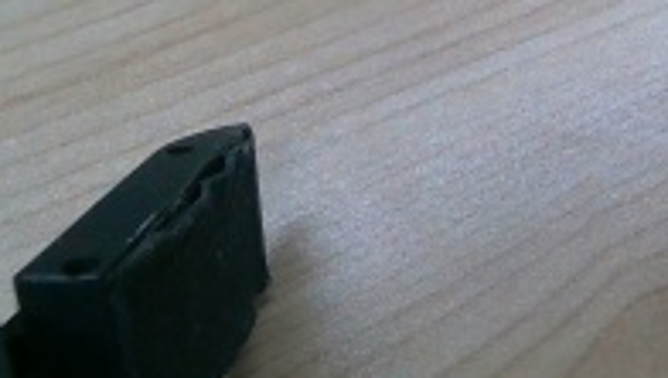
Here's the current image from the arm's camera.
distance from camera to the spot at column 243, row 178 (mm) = 88
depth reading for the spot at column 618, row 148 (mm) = 107
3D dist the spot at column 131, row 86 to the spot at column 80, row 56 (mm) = 12
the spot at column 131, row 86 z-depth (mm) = 126
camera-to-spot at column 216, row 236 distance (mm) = 83
